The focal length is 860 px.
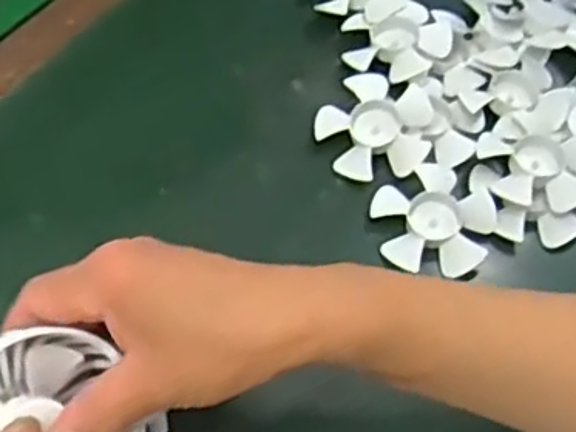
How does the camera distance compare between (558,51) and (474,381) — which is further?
(558,51)

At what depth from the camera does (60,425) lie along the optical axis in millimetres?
348

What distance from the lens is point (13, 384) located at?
0.357 meters

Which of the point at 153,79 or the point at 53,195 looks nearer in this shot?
the point at 53,195

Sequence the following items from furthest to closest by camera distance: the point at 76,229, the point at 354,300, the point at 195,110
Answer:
the point at 195,110, the point at 76,229, the point at 354,300

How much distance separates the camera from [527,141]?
0.527 metres

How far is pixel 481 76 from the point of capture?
561mm

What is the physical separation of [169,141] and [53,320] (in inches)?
8.17

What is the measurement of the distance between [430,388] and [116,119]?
0.276 meters

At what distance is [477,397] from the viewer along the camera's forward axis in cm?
36.6

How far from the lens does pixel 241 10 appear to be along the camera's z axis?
1.969 ft

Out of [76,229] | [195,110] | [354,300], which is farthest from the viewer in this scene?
[195,110]

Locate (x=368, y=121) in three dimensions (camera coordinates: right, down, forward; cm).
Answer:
(5.1, -6.0, 54.4)

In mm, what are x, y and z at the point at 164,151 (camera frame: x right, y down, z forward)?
(-76, -39, 532)

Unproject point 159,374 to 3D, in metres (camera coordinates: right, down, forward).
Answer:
(-0.050, 0.062, 0.336)

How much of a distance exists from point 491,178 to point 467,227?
44mm

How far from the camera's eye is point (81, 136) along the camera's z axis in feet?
1.719

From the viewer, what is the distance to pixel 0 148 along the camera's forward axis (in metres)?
0.509

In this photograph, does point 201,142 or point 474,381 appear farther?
point 201,142

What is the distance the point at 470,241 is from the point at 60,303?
249mm

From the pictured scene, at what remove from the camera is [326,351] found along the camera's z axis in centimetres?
33.3

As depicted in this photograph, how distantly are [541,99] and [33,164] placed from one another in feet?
1.060

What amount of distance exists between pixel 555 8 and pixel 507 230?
0.187 meters
